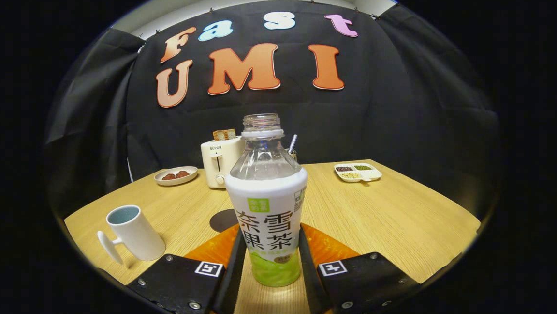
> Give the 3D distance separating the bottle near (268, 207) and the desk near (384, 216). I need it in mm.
about 277 millimeters
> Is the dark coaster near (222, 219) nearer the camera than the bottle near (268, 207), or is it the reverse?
the bottle
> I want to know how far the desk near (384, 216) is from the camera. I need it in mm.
about 235 millimeters
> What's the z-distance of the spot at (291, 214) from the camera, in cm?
about 9.5 centimeters
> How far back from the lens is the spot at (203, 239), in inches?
about 8.1 inches
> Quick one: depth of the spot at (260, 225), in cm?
about 9.3 centimeters
